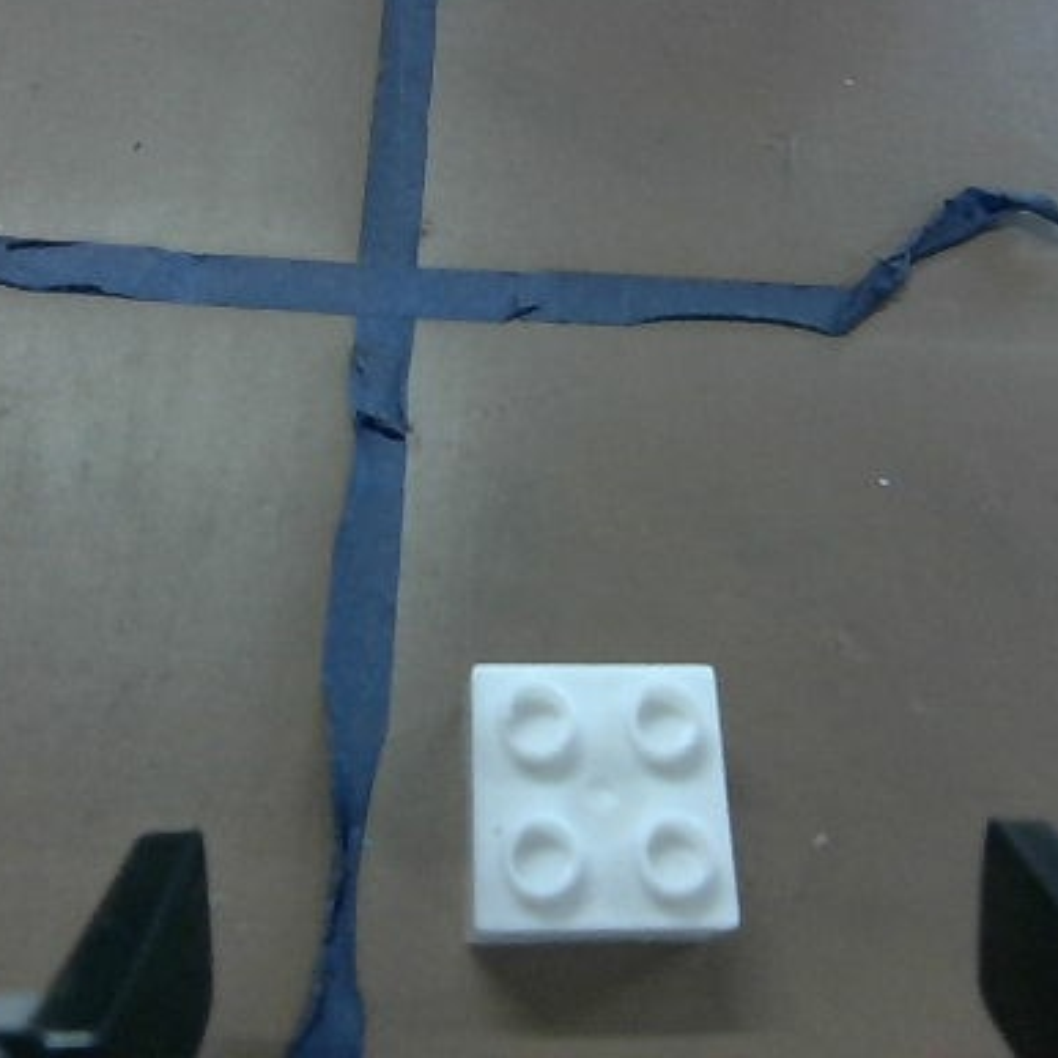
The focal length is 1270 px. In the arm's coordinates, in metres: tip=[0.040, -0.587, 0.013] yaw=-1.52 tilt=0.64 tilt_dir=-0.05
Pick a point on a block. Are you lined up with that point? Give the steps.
Block: pixel (601, 823)
Going straight down, the gripper lands at: (587, 859)
Offset right in the picture ~ 0.001 m
Offset up in the picture ~ 0.004 m
Picture right, in the arm's axes = (cos(yaw), sin(yaw)) = (cos(-1.52), sin(-1.52)) = (0.051, -0.999)
Picture up, in the arm's axes = (-sin(yaw), cos(yaw)) = (0.999, 0.051)
Move = offset right * picture right + offset up * picture up = 0.001 * (0.051, -0.999) + 0.004 * (0.999, 0.051) = (0.004, -0.001) m
New position = tip + move = (0.040, -0.587) + (0.004, -0.001) = (0.044, -0.588) m
Length of the move = sqrt(0.004**2 + (-0.001)**2) = 0.004 m
Lined up (within 0.02 m)? 0.004 < 0.02, so yes
